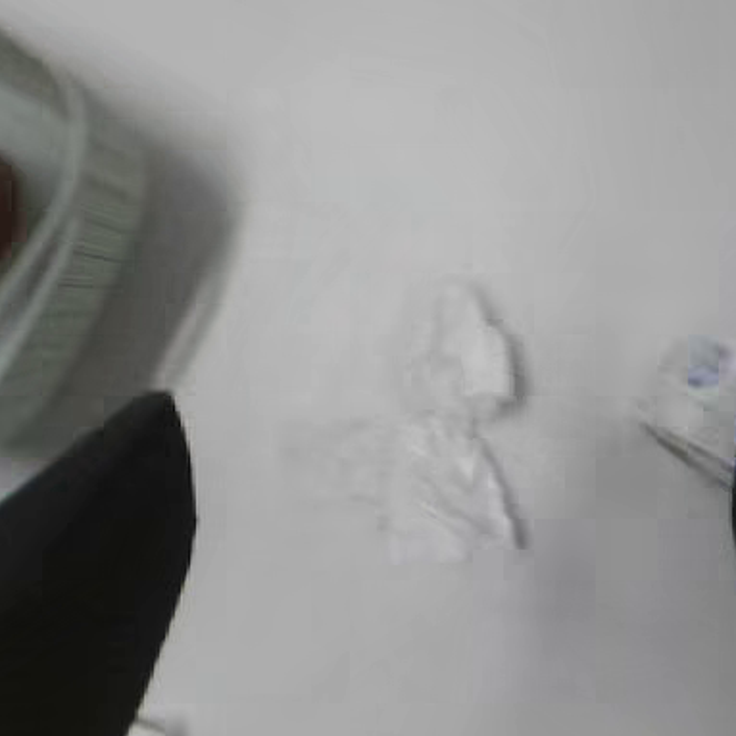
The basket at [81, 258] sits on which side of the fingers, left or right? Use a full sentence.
To reach the basket at [81, 258], the hand has to go left.

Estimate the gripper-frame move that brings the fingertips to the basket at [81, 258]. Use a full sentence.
It's 129 millimetres left, 58 millimetres down and 202 millimetres forward in the gripper's frame.

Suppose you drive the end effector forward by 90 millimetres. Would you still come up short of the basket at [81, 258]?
yep

